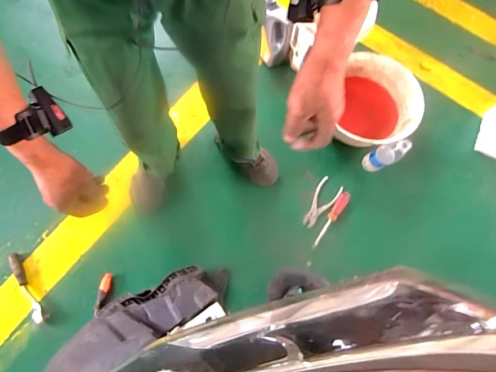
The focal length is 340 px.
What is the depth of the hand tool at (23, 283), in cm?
106.6
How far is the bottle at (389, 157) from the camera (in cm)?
111.9
